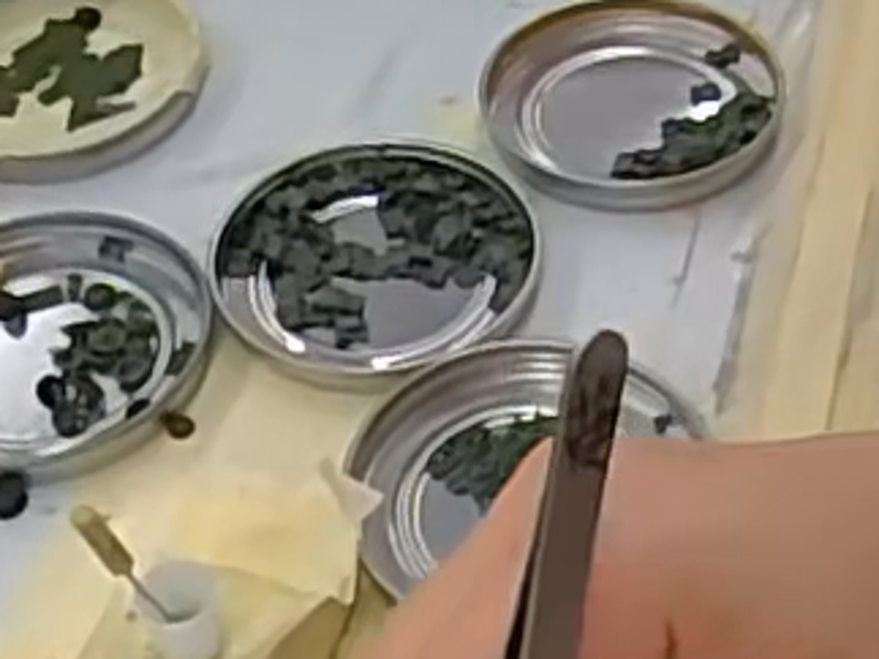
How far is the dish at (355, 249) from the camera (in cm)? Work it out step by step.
Opposite edges: (211, 264), (540, 264)
Actual span ≈ 8.2 cm
Apparent span = 540 - 211 = 329 px
Focal length ≈ 1580 px
Depth = focal length · actual span / apparent span = 1580 · 8.2 / 329 = 39.4 cm
